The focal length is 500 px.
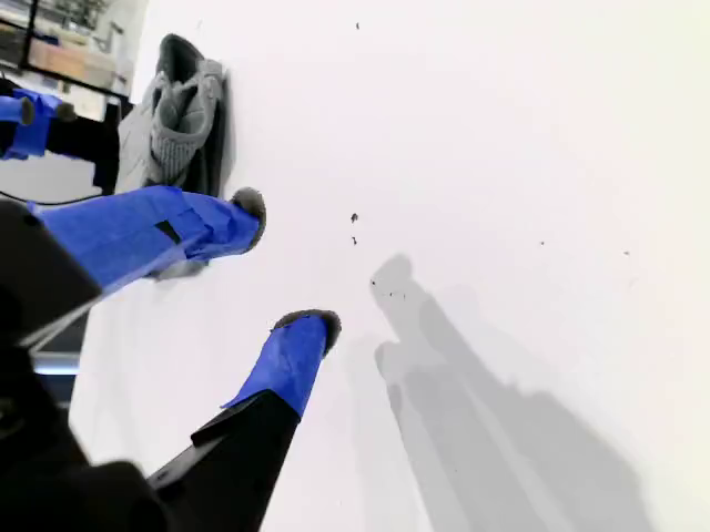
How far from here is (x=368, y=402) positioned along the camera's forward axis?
163mm

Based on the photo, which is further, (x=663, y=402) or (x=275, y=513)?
(x=275, y=513)

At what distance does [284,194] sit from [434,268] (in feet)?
0.354

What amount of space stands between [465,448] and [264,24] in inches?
9.85

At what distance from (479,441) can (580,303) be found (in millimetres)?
44

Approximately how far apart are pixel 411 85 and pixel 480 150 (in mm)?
43

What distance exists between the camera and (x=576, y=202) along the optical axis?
0.116m

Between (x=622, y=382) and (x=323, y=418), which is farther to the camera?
(x=323, y=418)

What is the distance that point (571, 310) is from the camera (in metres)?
0.113

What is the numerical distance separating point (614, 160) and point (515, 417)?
0.206ft

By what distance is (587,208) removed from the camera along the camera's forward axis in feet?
0.373

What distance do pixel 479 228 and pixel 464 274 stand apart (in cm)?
1.3

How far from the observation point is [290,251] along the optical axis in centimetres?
22.2

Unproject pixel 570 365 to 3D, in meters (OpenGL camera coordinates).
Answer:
(0.047, -0.022, -0.111)

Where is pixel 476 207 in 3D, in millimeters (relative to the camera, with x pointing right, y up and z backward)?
(33, 16, -139)

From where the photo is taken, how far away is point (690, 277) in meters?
0.096

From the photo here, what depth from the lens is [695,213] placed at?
0.097 m

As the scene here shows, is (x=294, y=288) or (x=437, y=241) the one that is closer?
(x=437, y=241)

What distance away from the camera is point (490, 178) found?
13.6 centimetres

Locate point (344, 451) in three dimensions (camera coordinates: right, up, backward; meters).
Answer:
(-0.005, -0.063, -0.170)

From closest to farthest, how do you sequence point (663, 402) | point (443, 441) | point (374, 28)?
point (663, 402), point (443, 441), point (374, 28)

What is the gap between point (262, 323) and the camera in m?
0.232

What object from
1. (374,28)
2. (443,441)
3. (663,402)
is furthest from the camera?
(374,28)
